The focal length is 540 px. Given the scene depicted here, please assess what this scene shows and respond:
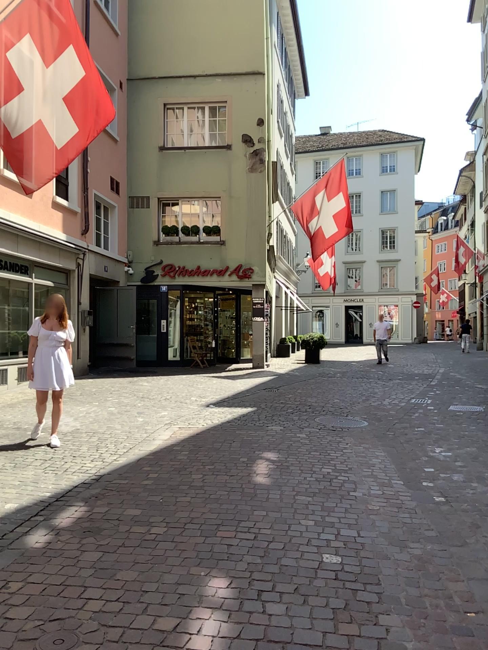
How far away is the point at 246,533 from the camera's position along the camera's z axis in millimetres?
3463

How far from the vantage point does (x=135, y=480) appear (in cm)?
453

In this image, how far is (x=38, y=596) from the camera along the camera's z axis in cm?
269

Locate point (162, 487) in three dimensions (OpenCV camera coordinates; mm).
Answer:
(-660, 1319, 4336)

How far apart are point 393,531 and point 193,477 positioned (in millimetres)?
1751

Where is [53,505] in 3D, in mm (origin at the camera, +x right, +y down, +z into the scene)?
(-1413, 1344, 3990)

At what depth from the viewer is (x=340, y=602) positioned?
2635 millimetres

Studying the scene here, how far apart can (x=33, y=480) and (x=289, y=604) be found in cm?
279

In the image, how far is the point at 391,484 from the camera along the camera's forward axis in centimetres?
446

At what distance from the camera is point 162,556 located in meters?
3.12

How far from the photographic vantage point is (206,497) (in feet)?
13.5

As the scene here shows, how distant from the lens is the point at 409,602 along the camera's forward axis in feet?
8.73

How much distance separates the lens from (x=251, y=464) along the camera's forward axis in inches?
193

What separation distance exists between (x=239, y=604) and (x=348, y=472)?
2.33 meters

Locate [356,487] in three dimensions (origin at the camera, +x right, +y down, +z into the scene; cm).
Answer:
(89, 133, 437)
